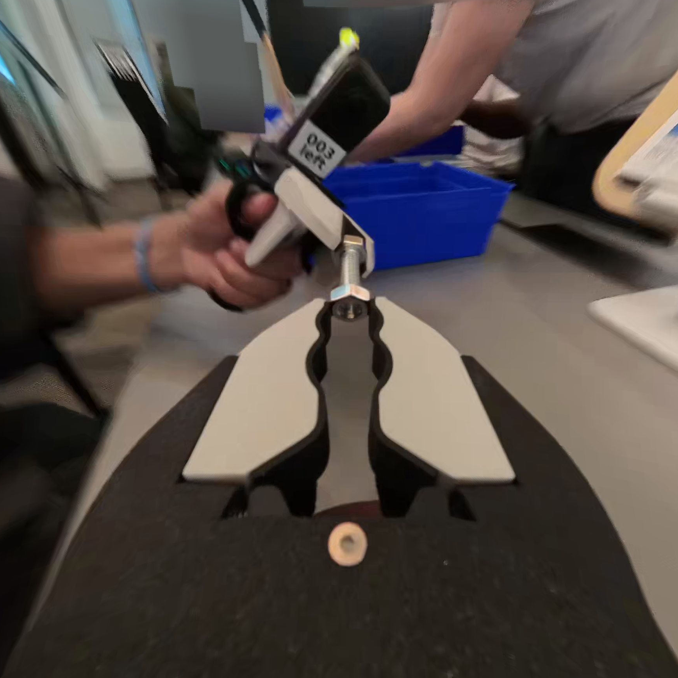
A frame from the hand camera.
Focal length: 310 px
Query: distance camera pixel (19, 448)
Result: 11.1 inches
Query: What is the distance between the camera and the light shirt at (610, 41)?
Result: 19.0 inches
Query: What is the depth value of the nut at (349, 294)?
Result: 5.0 inches
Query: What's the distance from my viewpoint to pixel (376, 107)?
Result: 8.8 inches
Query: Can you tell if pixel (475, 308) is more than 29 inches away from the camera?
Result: no
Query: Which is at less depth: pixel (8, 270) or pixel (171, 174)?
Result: pixel (8, 270)
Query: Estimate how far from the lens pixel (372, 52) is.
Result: 123.3 inches
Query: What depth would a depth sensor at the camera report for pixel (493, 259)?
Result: 18.3 inches
